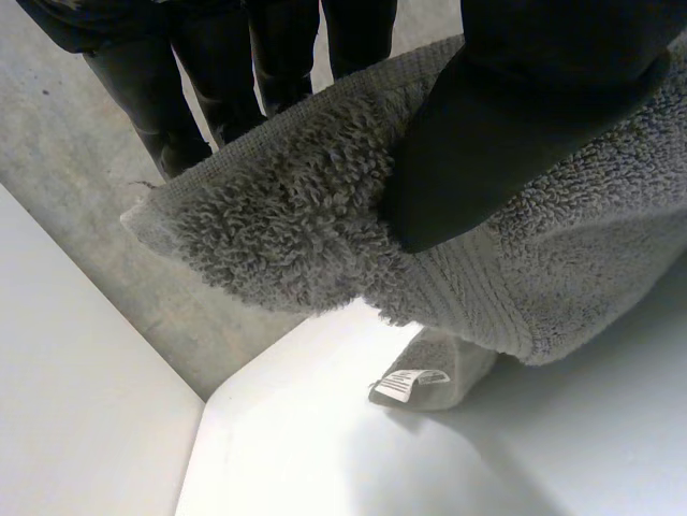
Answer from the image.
Which one is closer up, pixel (666, 387) or pixel (26, 438)?
=> In the depth comparison of pixel (666, 387) and pixel (26, 438), the closer one is pixel (666, 387).
distance from camera to pixel (394, 331) (mm)?
=> The scene depth at pixel (394, 331) is 439 millimetres.
Given pixel (17, 97) and pixel (488, 405), return the one closer to the camera.
=> Looking at pixel (17, 97) and pixel (488, 405), the camera sits closer to pixel (488, 405).
Pixel (666, 387) and pixel (26, 438): distance (mm)?
=> The segment joining pixel (666, 387) and pixel (26, 438) has a length of 452 millimetres.
which one closer to camera, pixel (11, 160) or pixel (495, 414)?
=> Of the two, pixel (11, 160) and pixel (495, 414), the one nearest the camera is pixel (495, 414).
